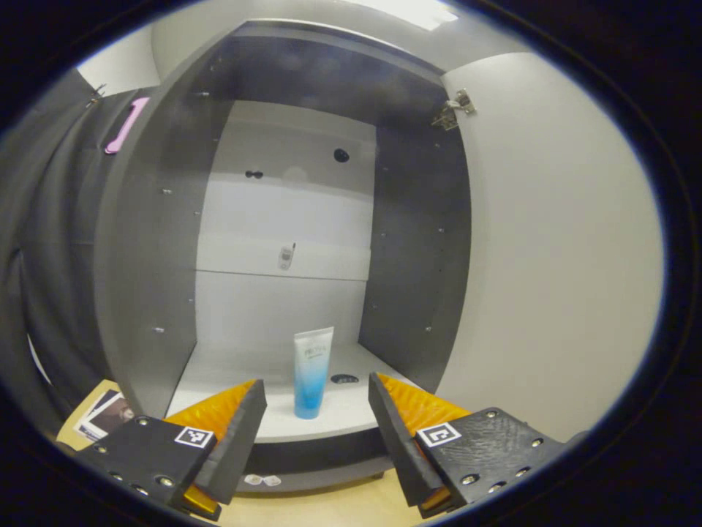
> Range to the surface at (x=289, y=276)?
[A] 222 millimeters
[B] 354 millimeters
B
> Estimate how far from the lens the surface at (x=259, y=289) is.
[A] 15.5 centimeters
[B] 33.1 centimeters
B
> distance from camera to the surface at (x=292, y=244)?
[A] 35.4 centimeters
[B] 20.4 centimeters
A
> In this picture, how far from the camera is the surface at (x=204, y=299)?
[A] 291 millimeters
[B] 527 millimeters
A
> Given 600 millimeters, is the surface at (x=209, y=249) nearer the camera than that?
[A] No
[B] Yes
B
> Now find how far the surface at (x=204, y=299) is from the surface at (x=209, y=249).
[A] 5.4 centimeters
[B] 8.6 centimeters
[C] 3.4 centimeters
B
